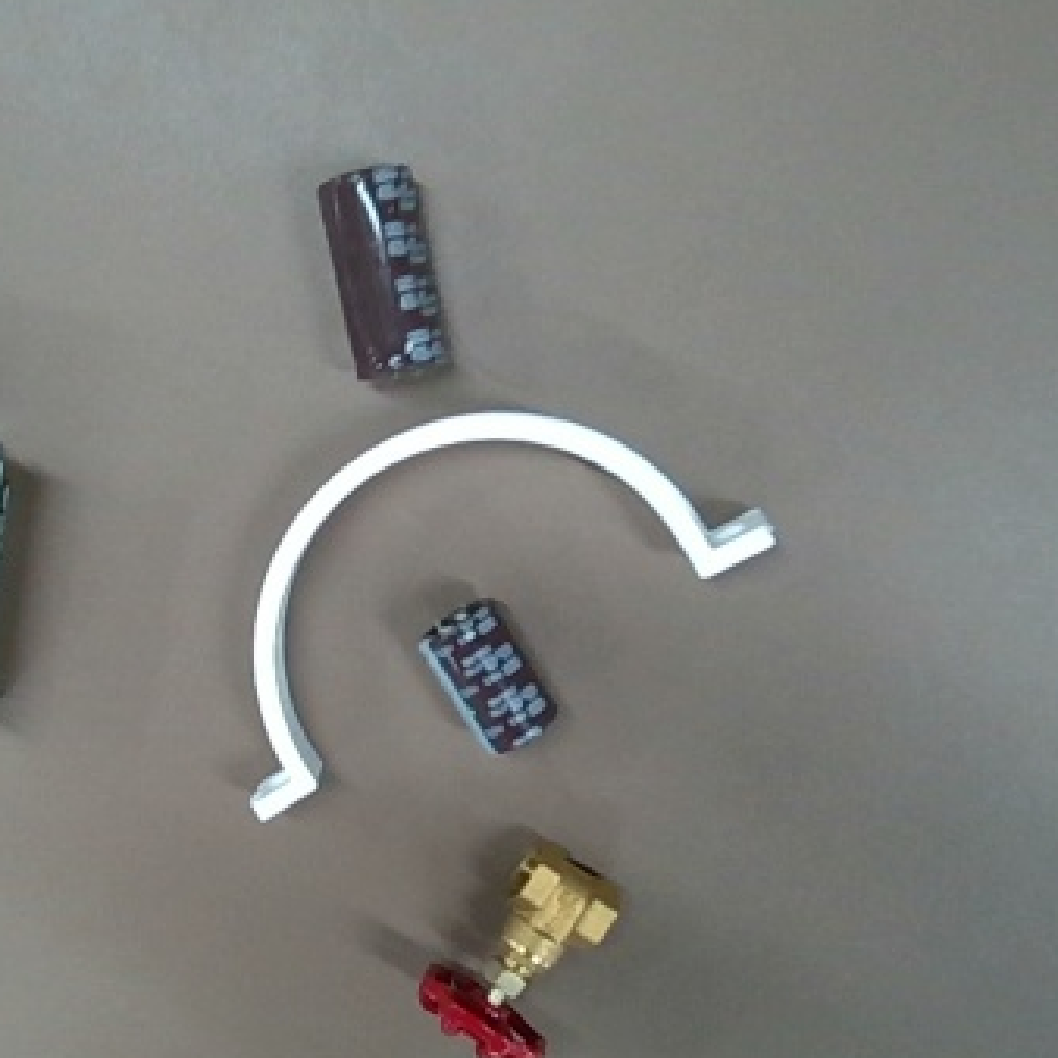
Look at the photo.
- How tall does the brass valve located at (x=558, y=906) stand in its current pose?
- ~0.028 metres
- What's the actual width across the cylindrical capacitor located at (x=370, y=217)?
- ~0.029 metres
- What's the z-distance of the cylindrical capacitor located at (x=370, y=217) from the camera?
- ~0.368 metres
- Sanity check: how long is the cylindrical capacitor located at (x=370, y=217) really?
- ~0.062 metres
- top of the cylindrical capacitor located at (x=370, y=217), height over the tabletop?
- ~0.028 metres
